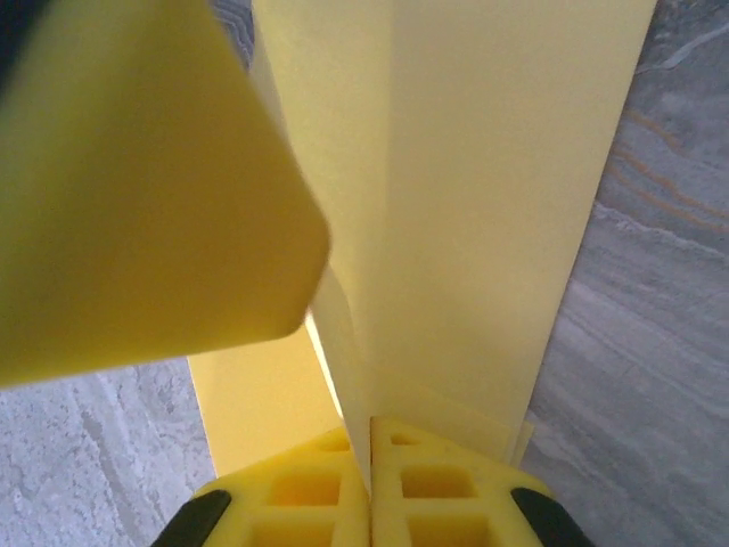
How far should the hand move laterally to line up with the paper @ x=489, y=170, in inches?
1.0 inches to the right.
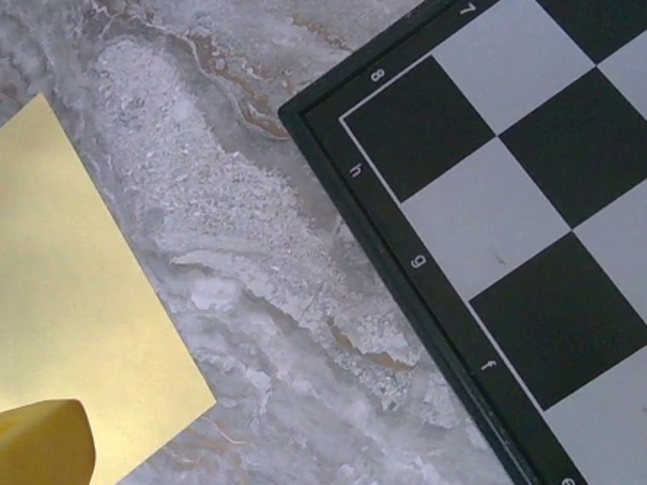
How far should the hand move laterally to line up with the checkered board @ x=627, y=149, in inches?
3.3 inches to the right.
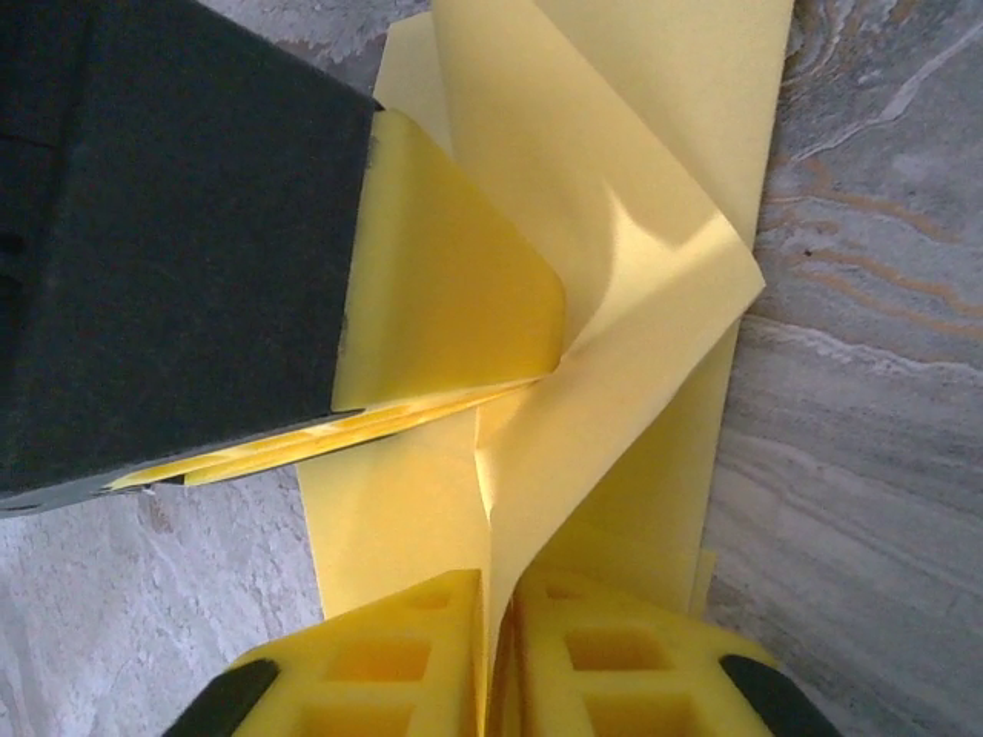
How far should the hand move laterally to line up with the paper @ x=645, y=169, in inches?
0.9 inches to the right.
